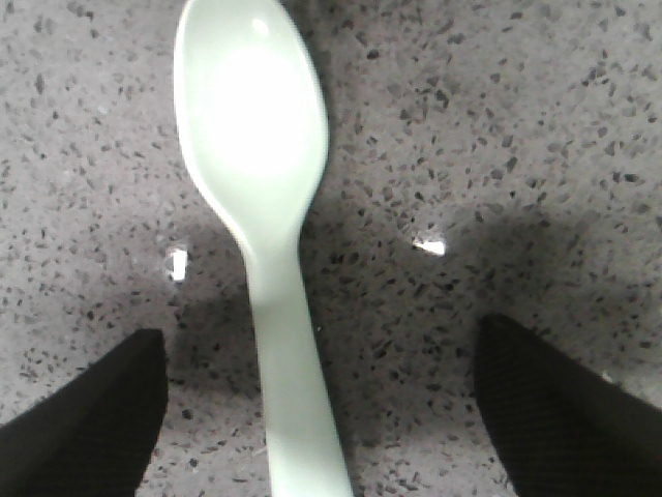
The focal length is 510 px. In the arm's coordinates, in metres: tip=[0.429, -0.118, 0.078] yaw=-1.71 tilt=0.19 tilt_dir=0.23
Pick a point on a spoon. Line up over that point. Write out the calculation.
Spoon: pixel (249, 104)
Where the gripper would land: (321, 354)
Gap right in the image ≈ -0.015 m
Gap up in the image ≈ 0.056 m
Image right, in the arm's axes = (cos(yaw), sin(yaw)) = (cos(-1.71), sin(-1.71)) = (-0.139, -0.990)
Image up, in the arm's axes = (-sin(yaw), cos(yaw)) = (0.990, -0.139)
Move = gap right × image right + gap up × image up = -0.015 × (-0.139, -0.990) + 0.056 × (0.990, -0.139) = (0.058, 0.007) m
Target = tip + move = (0.429, -0.118) + (0.058, 0.007) = (0.487, -0.111) m
Length of the move = √(0.058² + 0.007²) = 0.058 m
Lined up before the move (within 0.02 m)? 0.058 ≥ 0.02, so no
